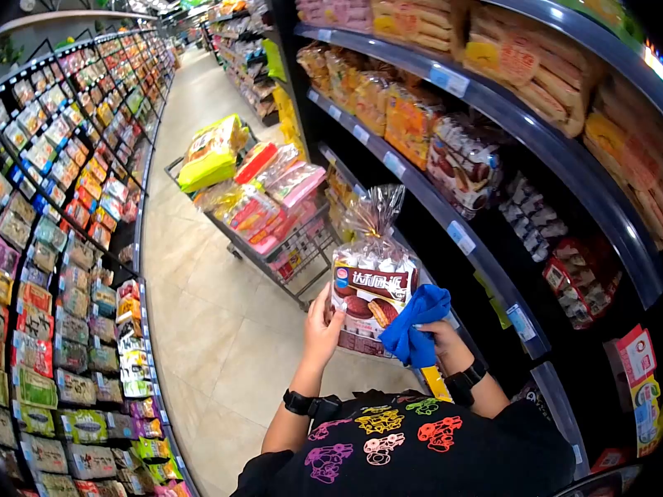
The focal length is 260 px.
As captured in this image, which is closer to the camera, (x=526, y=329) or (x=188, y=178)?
(x=526, y=329)

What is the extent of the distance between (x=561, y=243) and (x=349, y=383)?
4.030 feet

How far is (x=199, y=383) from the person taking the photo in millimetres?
1326

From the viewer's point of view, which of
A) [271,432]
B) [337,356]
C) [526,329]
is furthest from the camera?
[337,356]

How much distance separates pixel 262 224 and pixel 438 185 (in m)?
0.59

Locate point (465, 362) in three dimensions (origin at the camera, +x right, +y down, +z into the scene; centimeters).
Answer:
(24.3, 20.4, 38.2)

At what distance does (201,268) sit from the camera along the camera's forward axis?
5.815 ft

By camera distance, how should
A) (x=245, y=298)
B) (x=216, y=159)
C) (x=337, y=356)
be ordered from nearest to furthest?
(x=216, y=159), (x=337, y=356), (x=245, y=298)

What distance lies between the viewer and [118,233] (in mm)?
1877

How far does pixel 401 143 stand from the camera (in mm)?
608

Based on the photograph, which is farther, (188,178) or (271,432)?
(188,178)

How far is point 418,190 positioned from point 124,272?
248.6cm

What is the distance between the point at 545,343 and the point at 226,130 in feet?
3.72

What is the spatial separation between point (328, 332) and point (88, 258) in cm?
192.4

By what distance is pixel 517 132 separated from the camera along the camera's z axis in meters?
0.25

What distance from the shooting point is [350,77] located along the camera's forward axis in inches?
25.89

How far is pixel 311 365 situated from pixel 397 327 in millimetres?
151

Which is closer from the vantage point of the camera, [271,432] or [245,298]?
[271,432]

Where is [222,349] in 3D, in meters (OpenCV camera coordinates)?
(-0.695, 0.650, 1.446)

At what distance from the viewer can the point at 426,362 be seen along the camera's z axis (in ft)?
1.20

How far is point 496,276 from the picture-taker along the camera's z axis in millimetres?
444

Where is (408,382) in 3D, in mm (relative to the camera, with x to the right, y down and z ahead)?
(422, 724, 1200)

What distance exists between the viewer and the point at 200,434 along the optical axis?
1.17 m
